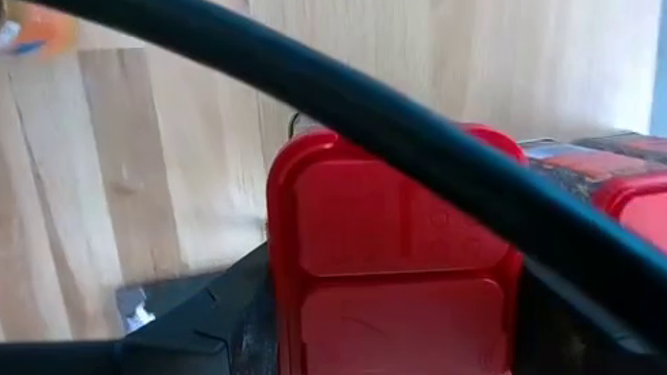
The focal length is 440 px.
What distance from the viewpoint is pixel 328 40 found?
1.068 ft

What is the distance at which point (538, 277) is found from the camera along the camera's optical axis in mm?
78

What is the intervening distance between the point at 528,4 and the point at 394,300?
0.568 ft

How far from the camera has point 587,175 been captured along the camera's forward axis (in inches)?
5.96

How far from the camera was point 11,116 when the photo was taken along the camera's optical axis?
0.988 feet

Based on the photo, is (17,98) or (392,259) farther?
(17,98)

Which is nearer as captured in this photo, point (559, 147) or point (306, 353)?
point (306, 353)

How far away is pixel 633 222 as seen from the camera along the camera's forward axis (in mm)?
137

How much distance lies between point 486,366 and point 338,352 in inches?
1.14

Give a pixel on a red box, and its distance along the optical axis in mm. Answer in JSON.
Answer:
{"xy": [392, 289], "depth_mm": 80}

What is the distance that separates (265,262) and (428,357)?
0.119ft

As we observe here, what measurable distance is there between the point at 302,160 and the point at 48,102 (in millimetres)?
302

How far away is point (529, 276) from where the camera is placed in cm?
7.9

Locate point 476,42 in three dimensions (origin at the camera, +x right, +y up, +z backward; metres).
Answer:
(0.065, 0.065, -0.195)

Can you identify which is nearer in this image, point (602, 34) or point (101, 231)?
point (602, 34)

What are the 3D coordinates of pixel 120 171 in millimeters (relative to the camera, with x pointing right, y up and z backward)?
(-153, 12, -322)

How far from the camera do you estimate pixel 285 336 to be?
8.4 centimetres

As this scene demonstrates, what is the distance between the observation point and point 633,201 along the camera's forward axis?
0.135m
